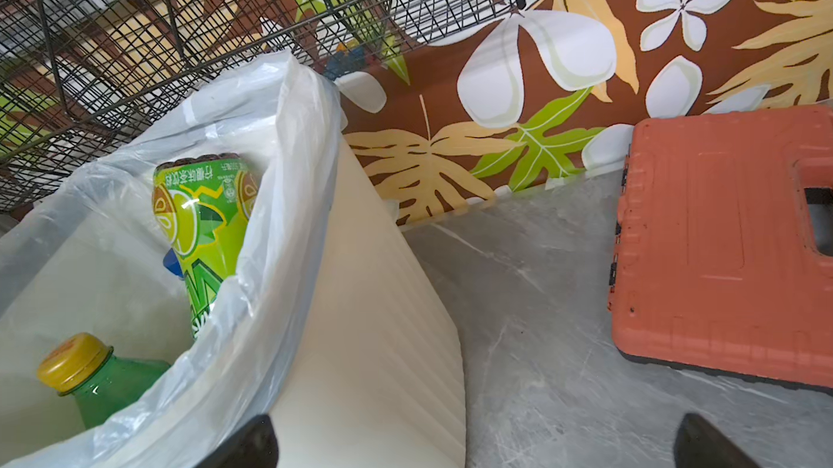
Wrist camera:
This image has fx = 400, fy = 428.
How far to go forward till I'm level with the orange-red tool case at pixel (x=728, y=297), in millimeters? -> Close to 194 mm.
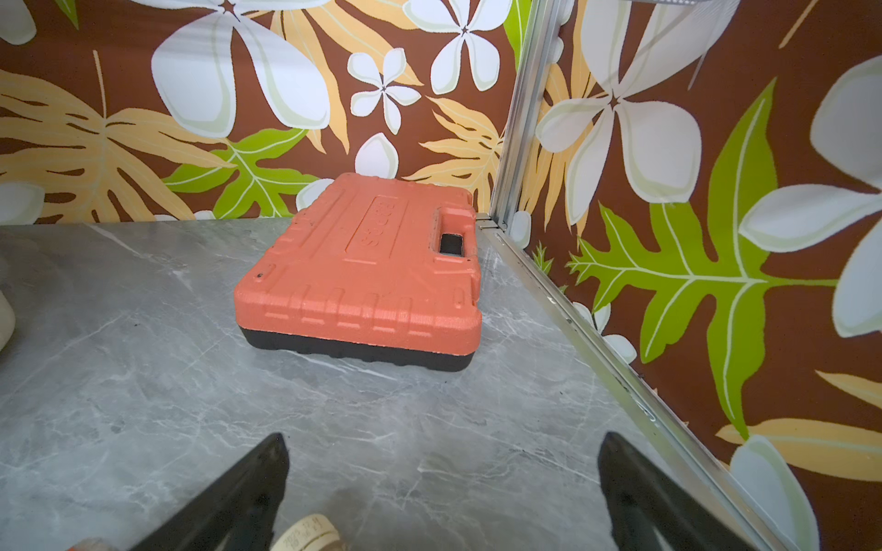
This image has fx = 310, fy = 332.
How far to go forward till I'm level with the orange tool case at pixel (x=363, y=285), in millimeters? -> Close to 153 mm.
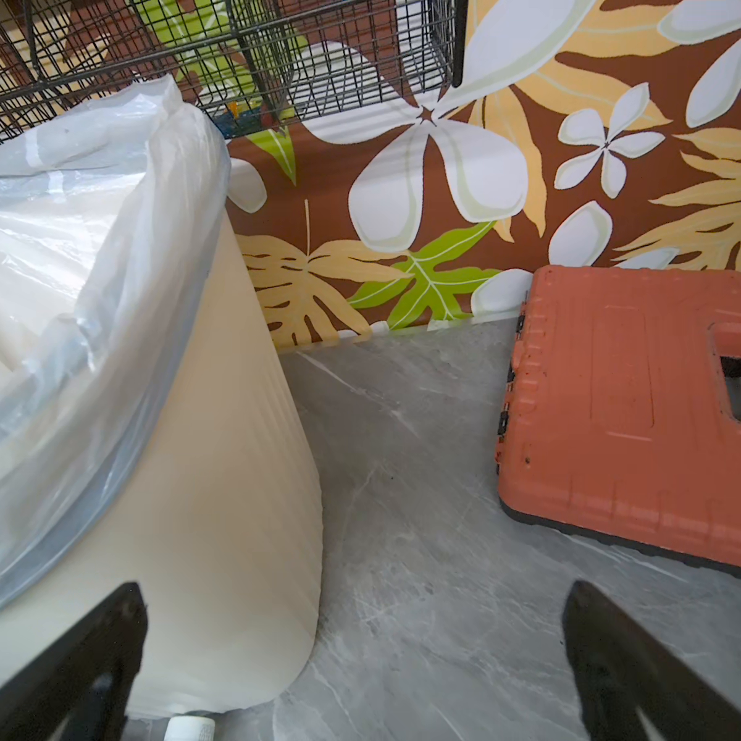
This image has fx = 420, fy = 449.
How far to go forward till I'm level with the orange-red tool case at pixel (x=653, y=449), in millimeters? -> Close to 182 mm.
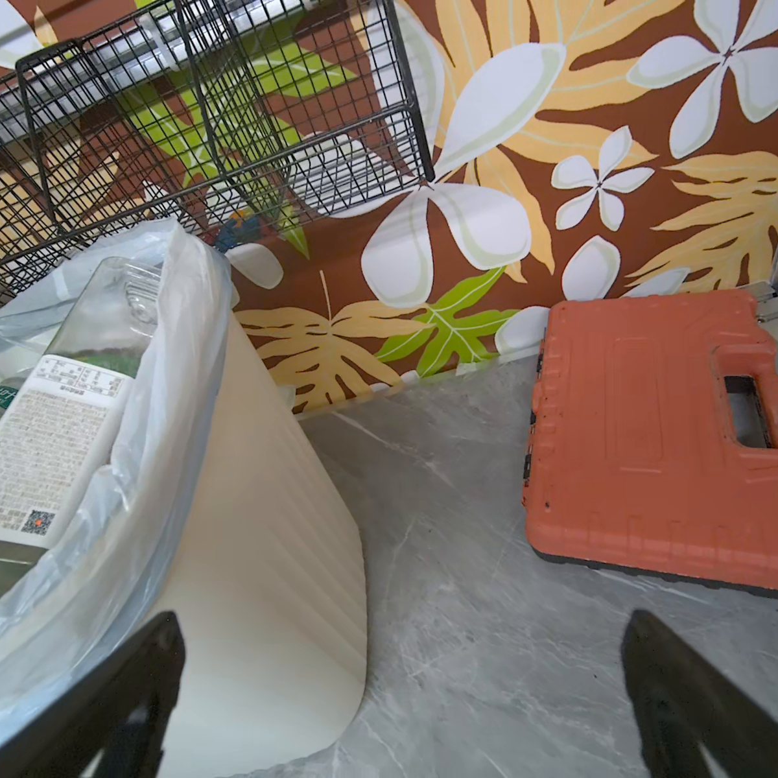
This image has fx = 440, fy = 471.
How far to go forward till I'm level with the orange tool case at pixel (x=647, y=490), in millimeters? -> Close to 201 mm.
